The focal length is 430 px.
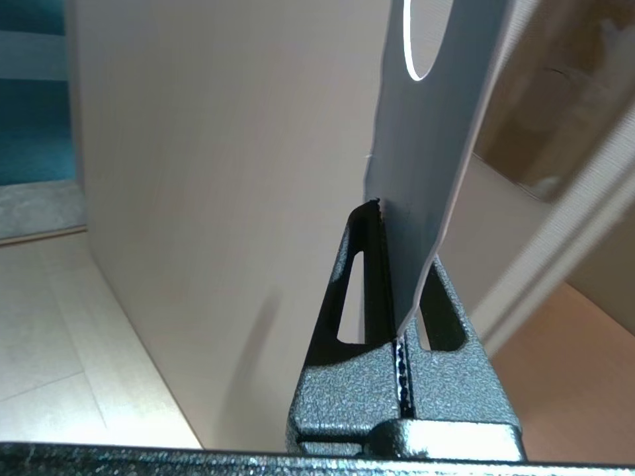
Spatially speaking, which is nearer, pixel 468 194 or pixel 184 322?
pixel 468 194

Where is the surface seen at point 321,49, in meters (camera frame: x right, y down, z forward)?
(0.005, -0.170, 0.383)

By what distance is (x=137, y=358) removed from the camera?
0.990 metres

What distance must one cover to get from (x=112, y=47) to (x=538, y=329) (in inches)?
33.76

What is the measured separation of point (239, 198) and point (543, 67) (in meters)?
0.387

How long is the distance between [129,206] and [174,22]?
419mm

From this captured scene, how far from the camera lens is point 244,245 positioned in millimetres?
567

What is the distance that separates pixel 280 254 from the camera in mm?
510

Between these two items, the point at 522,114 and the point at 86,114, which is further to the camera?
the point at 86,114

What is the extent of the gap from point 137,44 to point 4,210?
80.6 centimetres

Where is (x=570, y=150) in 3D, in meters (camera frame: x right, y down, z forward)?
(0.148, -0.051, 0.239)

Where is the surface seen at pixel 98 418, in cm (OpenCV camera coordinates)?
(-44.0, 36.3, 87.6)

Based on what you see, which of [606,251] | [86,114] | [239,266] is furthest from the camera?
[86,114]

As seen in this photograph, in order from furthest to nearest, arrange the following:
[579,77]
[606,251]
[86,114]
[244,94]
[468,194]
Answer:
1. [86,114]
2. [606,251]
3. [244,94]
4. [468,194]
5. [579,77]

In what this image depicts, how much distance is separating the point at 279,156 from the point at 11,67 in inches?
73.02

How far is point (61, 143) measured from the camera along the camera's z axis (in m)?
1.488

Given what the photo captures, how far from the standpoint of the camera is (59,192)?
4.245 feet

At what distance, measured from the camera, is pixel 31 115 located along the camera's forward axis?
1570mm

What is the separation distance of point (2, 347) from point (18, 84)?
47.81 inches

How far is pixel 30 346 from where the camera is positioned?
951mm

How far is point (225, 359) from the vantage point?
0.699 metres

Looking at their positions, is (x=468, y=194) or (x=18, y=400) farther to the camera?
(x=18, y=400)

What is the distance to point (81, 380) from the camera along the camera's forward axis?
0.924 m
